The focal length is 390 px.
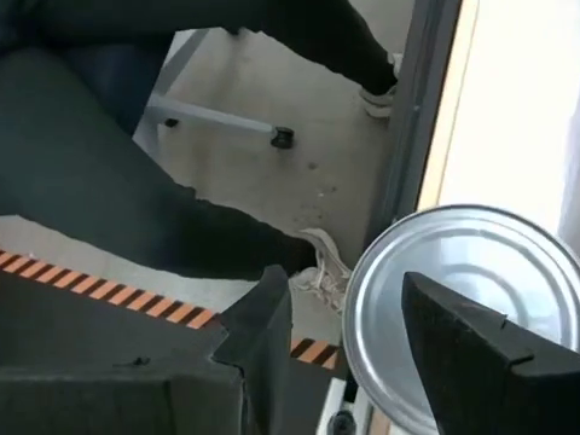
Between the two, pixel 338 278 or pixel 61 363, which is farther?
pixel 61 363

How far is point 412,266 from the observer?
12.4 cm

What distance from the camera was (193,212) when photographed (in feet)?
1.880

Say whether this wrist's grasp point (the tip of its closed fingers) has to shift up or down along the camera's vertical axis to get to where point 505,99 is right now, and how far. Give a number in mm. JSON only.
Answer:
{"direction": "up", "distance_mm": 69}

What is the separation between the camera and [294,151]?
983mm

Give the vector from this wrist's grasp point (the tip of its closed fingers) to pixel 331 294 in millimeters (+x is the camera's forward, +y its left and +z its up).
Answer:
(772, -79, -155)

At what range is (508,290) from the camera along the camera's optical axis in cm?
11.9

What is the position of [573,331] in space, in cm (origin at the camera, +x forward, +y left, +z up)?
(11.2, -8.6, -3.5)

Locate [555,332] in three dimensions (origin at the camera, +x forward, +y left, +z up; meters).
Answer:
(0.114, -0.081, -0.035)

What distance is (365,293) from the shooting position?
126 millimetres

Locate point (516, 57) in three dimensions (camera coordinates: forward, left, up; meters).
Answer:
(0.159, -0.096, 0.068)

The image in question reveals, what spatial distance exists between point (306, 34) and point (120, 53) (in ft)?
0.886

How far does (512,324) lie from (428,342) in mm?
21

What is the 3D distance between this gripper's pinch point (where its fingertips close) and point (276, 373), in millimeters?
32

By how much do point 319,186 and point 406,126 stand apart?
791 millimetres

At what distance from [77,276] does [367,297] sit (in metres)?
1.153

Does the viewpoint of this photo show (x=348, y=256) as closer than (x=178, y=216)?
No

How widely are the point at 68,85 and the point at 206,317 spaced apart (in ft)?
2.078

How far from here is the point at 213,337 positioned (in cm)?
6.8

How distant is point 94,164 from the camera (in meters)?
0.476

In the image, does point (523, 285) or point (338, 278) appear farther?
point (338, 278)

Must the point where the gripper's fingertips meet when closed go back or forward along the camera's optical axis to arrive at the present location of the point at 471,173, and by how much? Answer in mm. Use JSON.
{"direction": "forward", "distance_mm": 53}

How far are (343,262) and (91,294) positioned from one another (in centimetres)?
67.6

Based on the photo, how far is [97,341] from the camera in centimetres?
100.1

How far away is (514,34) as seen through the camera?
160mm

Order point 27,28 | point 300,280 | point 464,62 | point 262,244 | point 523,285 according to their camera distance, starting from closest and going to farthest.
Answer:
point 523,285
point 464,62
point 27,28
point 262,244
point 300,280

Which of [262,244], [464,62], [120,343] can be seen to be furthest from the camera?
[120,343]
